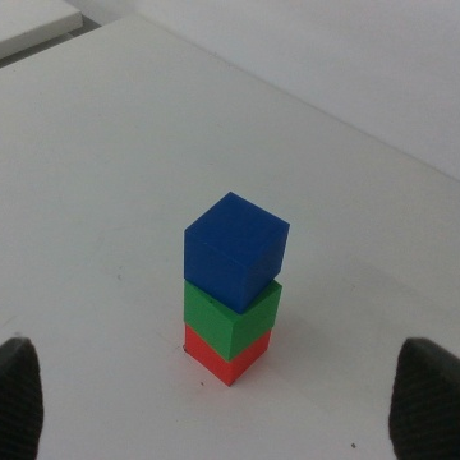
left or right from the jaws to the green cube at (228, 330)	Right
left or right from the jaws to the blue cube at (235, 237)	Right
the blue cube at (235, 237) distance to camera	14.5 inches
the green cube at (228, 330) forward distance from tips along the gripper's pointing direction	10.0 inches
